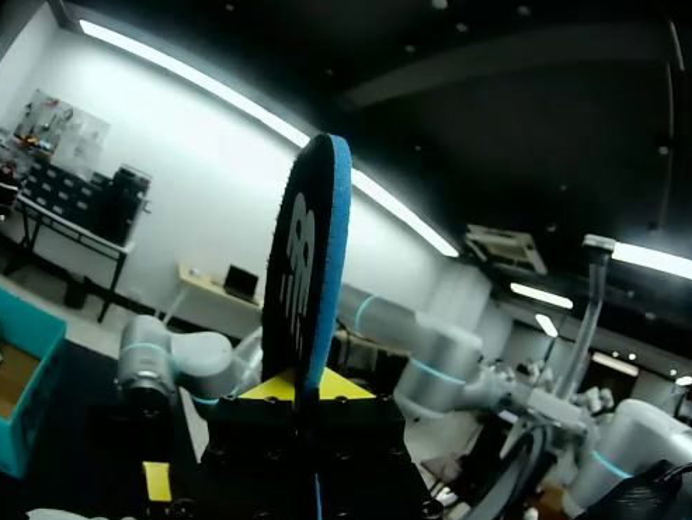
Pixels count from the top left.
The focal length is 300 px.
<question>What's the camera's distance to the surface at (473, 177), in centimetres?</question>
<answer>about 358.2 centimetres</answer>
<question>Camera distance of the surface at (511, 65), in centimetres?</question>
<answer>about 132.9 centimetres</answer>
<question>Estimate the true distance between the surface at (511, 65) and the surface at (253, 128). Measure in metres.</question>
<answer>about 2.609 metres</answer>
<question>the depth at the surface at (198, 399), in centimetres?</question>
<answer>about 42.7 centimetres</answer>
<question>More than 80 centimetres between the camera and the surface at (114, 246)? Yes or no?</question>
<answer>yes</answer>
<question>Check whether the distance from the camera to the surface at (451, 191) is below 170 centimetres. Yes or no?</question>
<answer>no</answer>
